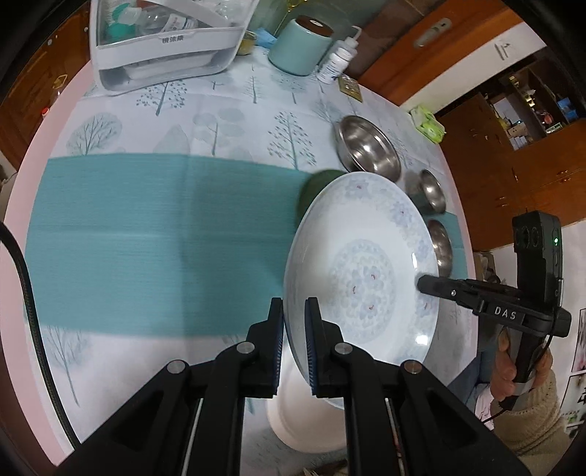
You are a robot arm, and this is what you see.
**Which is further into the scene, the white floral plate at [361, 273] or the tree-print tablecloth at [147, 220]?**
The tree-print tablecloth is further away.

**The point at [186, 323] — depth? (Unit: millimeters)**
I'd estimate 223 millimeters.

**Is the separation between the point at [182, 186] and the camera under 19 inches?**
Yes

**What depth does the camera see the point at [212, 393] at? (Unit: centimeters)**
5.3 centimeters, roughly.

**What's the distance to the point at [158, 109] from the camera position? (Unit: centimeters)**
The point at [158, 109] sits about 25.2 centimeters away.

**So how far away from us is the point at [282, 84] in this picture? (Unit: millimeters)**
About 373 millimeters from the camera.

